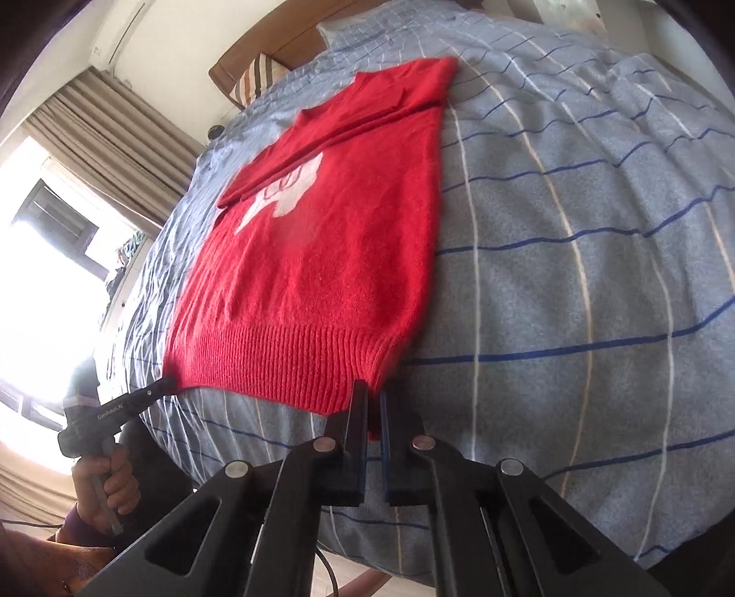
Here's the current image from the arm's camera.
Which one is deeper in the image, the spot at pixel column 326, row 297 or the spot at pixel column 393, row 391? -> the spot at pixel column 326, row 297
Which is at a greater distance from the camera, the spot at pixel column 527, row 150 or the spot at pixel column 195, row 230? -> the spot at pixel column 195, row 230
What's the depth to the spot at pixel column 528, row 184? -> 5.0 inches
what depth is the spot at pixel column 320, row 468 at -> 2.8 inches
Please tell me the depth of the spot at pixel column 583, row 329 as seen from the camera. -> 3.5 inches
